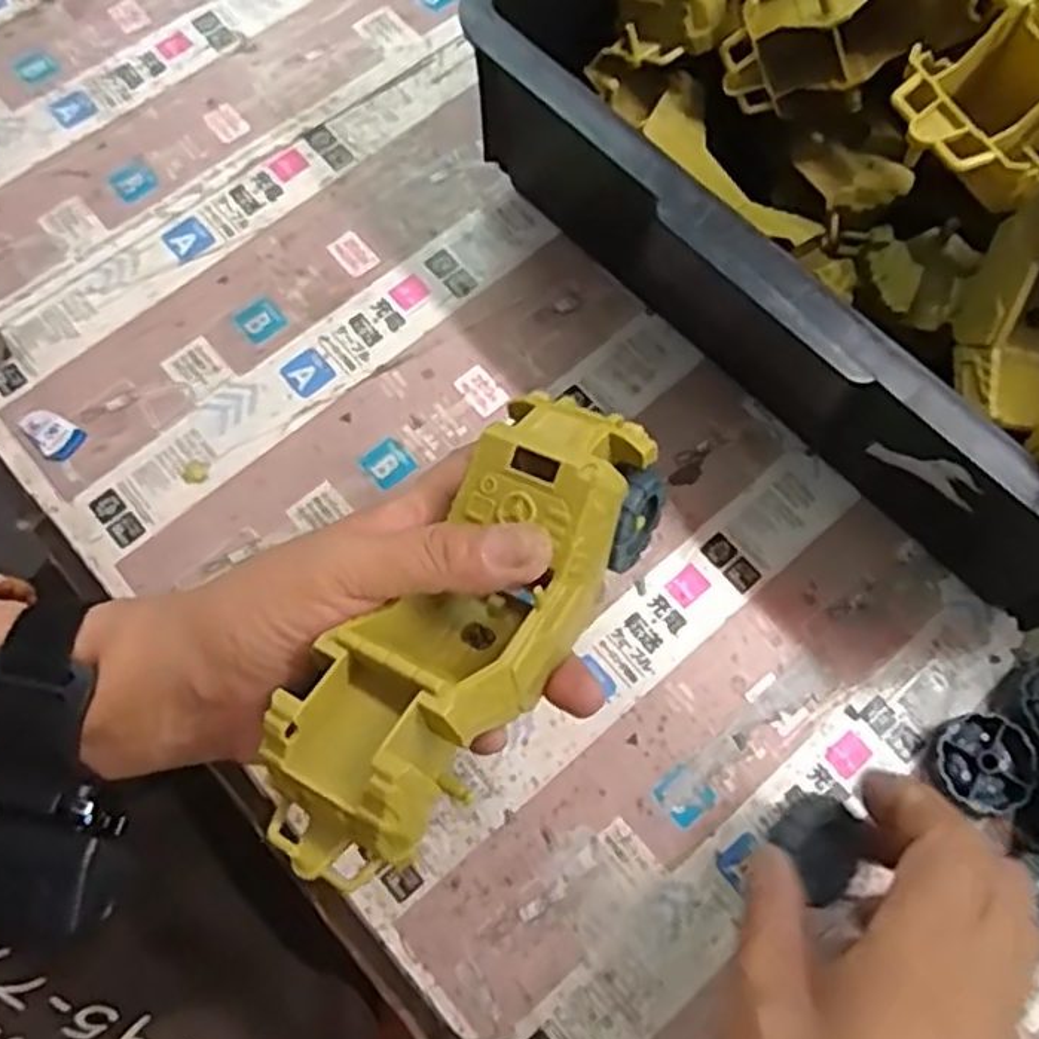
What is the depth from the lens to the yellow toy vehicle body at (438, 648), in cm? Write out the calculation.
Edges: (628, 419), (282, 853)
Real size parallel to the image plane ≈ 17.6 cm
Size in pixels = √((628 − 282)² + (853 − 419)²) = 555 px
Focal length ≈ 890 px
Distance = focal length × real size / size in pixels = 890 × 17.6 / 555 = 28.2 cm
